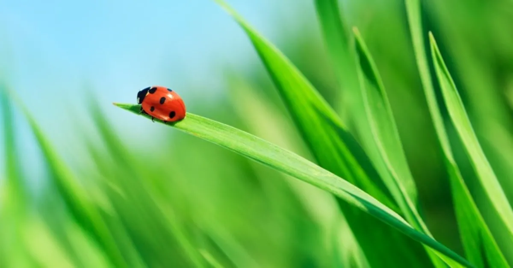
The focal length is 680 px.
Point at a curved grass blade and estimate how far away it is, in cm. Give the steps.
Pixel: (299, 173)
Edge pixels: (115, 104), (471, 265)
Size in pixels = √((471 - 115)² + (265 - 104)²) = 391 px
Real size ≈ 5.3 cm
Distance from the camera = focal length × real size / size in pixels = 680 × 5.3 / 391 = 9.2 cm
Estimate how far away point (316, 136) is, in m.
0.102
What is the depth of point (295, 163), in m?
0.092
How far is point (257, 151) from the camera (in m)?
0.093
